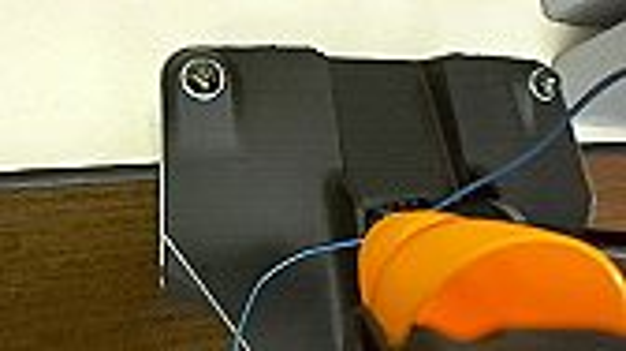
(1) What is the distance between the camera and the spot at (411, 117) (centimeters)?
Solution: about 54.0 centimeters
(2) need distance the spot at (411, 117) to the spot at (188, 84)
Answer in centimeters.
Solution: about 33.6 centimeters
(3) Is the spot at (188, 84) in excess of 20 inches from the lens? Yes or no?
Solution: no
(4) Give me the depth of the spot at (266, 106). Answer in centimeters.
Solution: about 45.1 centimeters
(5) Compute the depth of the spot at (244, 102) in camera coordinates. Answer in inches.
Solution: about 17.5 inches
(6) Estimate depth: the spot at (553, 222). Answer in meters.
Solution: about 0.522 meters
